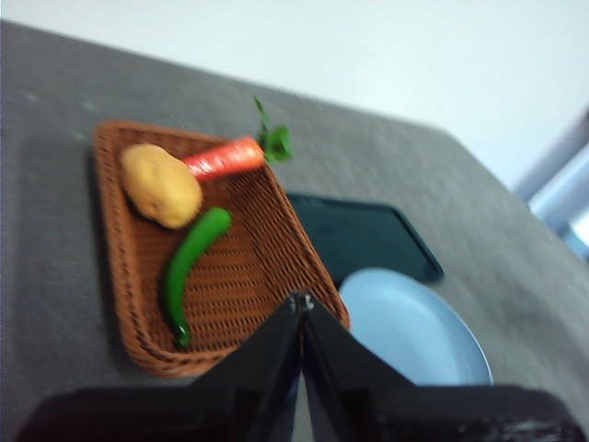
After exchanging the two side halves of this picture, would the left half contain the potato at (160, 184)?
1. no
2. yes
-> 1
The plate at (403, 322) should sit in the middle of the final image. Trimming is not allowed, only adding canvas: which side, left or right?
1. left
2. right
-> 2
